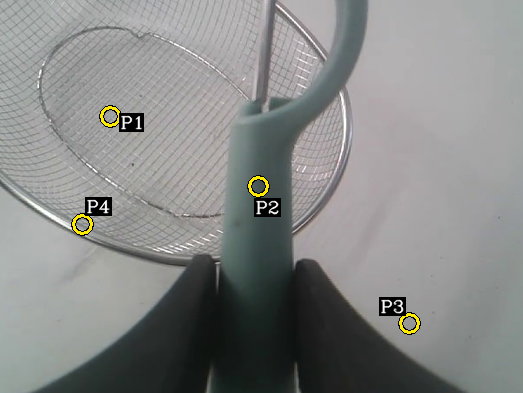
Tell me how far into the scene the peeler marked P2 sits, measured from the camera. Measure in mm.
109 mm

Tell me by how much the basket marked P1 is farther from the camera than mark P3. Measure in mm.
46 mm

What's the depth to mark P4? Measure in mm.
244 mm

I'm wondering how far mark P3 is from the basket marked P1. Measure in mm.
266 mm

